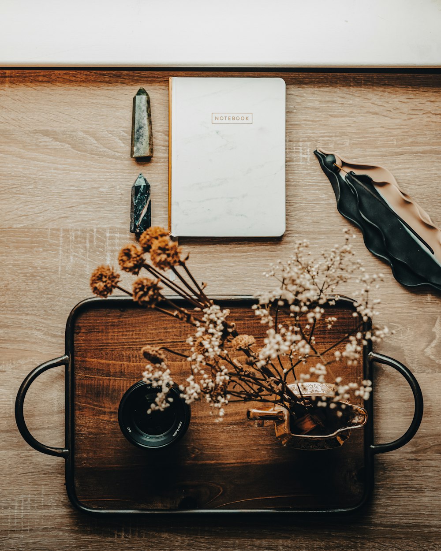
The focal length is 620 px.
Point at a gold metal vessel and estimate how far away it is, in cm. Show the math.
Position in the image: (309, 438)
Edges: (248, 418), (365, 422)
Apparent size = √((365 − 248)² + (422 − 418)²) = 117 px
Real size ≈ 13.1 cm
Depth = focal length × real size / apparent size = 620 × 13.1 / 117 = 69.4 cm
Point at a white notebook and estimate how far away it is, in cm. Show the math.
Position in the image: (227, 157)
Edges: (226, 77), (227, 236)
Apparent size = √((227 − 226)² + (236 − 77)²) = 159 px
Real size ≈ 20.6 cm
Depth = focal length × real size / apparent size = 620 × 20.6 / 159 = 80.3 cm
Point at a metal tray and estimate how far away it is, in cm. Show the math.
Position in the image: (205, 445)
Edges: (21, 385), (371, 478)
Apparent size = √((371 − 21)² + (478 − 385)²) = 362 px
Real size ≈ 45.9 cm
Depth = focal length × real size / apparent size = 620 × 45.9 / 362 = 78.6 cm
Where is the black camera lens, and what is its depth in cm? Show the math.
Position in the image: (154, 420)
Edges: (119, 407), (188, 426)
Apparent size = √((188 − 119)² + (426 − 407)²) = 72 px
Real size ≈ 8.5 cm
Depth = focal length × real size / apparent size = 620 × 8.5 / 72 = 73.2 cm
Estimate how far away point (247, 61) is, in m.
0.808
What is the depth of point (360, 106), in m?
0.822
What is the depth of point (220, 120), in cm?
80.8
